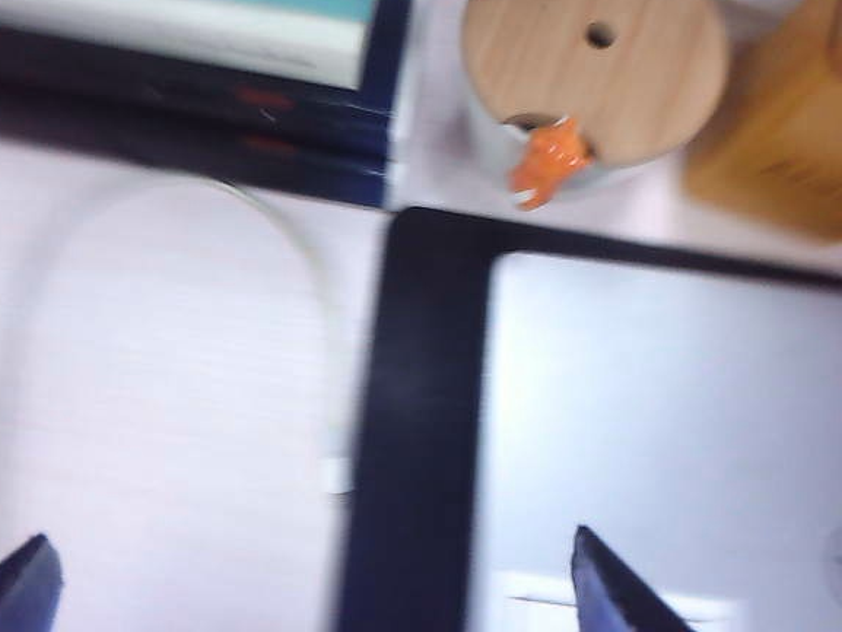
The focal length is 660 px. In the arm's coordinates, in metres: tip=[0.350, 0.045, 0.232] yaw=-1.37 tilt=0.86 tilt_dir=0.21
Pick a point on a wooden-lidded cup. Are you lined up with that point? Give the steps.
Wooden-lidded cup: pixel (594, 40)
Where the gripper would land, going straight down: (372, 509)
Gap right in the picture ≈ 0.087 m
Gap up in the picture ≈ 0.179 m
Picture right, in the arm's axes = (cos(yaw), sin(yaw)) = (cos(-1.37), sin(-1.37)) = (0.199, -0.980)
Picture up, in the arm's axes = (-sin(yaw), cos(yaw)) = (0.980, 0.199)
Move = gap right * picture right + gap up * picture up = 0.087 * (0.199, -0.980) + 0.179 * (0.980, 0.199) = (0.193, -0.050) m
Target = tip + move = (0.350, 0.045) + (0.193, -0.050) = (0.543, -0.005) m
Distance to move = sqrt(0.193^2 + (-0.050)^2) = 0.199 m
Lined up (within 0.02 m)? 0.199 >= 0.02, so no
